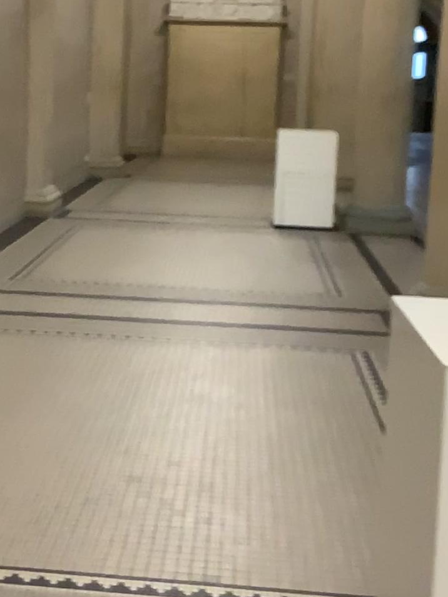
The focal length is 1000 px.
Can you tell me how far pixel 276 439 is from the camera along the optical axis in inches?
168

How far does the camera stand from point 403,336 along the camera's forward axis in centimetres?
219

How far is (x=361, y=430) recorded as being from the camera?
14.5 ft

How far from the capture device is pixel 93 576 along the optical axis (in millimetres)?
3063

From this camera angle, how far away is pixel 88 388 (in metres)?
4.79

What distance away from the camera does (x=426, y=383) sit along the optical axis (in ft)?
6.58

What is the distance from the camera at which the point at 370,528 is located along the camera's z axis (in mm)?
3186
